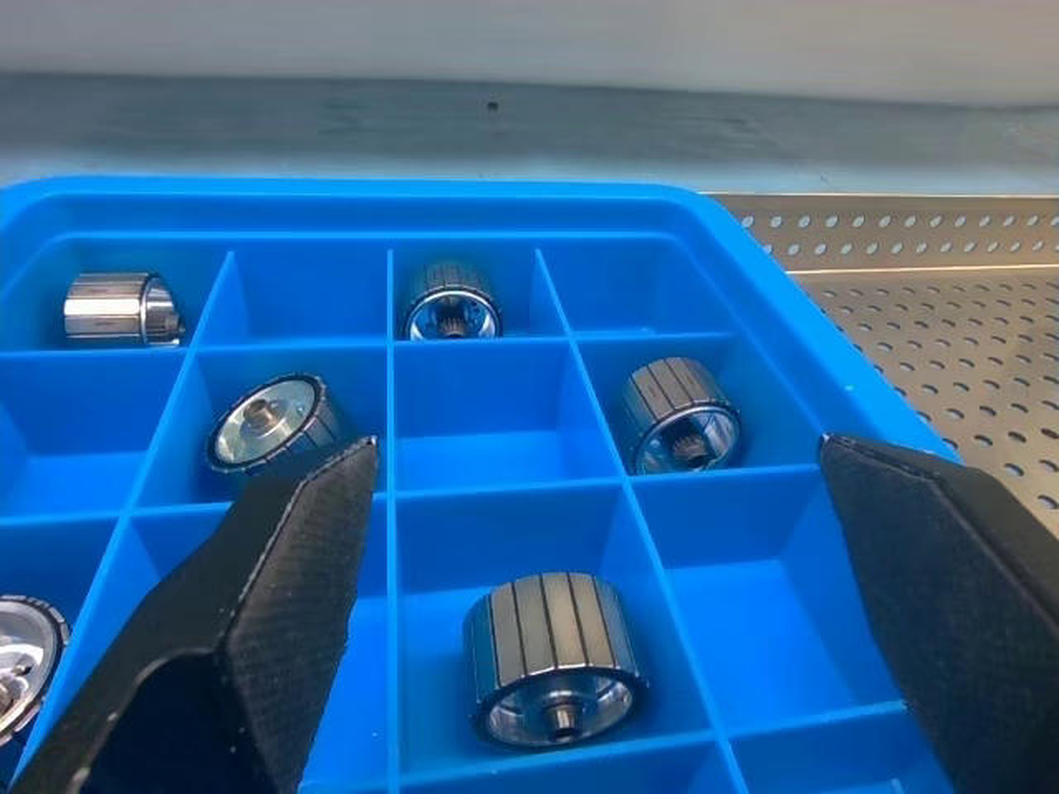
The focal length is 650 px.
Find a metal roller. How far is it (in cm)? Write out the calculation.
Pixel: (556, 677)
Opposite edges: (474, 685), (628, 634)
Size in pixels = √((628 - 474)² + (685 - 634)²) = 162 px
Actual size ≈ 3.1 cm
Depth = focal length · actual size / size in pixels = 650 · 3.1 / 162 = 12.4 cm
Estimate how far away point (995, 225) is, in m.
0.36
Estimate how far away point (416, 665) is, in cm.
14.6
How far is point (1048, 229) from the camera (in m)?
0.37
